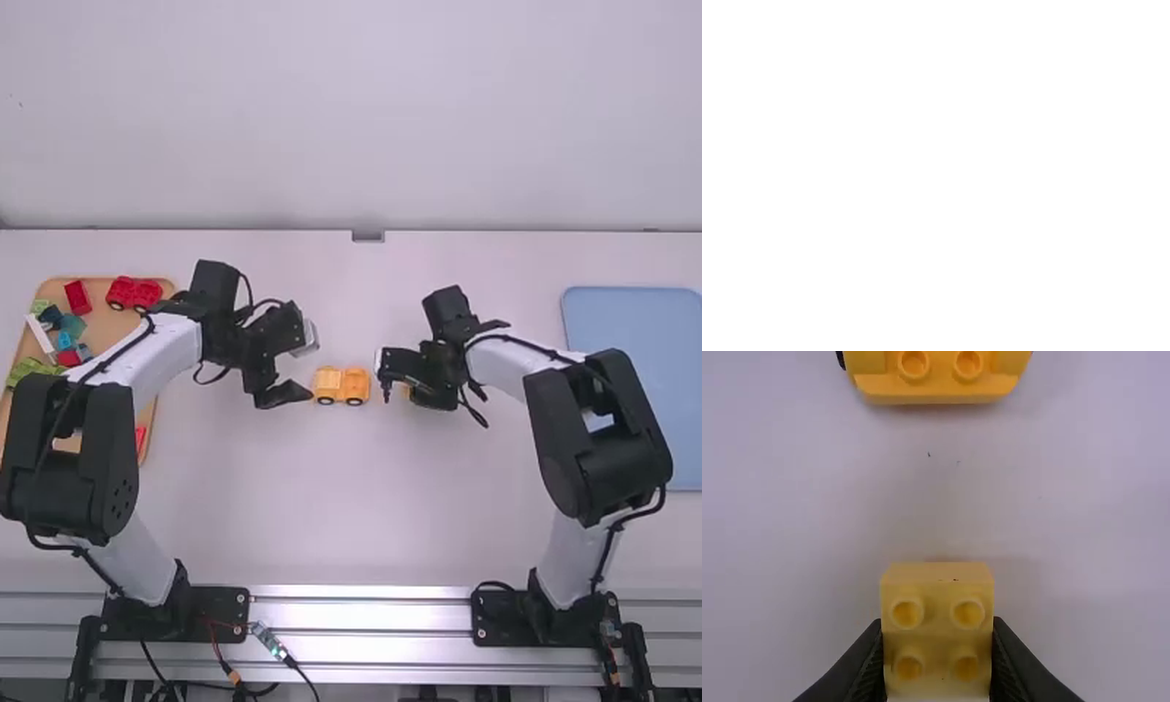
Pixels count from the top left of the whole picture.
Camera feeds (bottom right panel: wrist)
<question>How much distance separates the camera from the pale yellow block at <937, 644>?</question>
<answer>8.1 cm</answer>
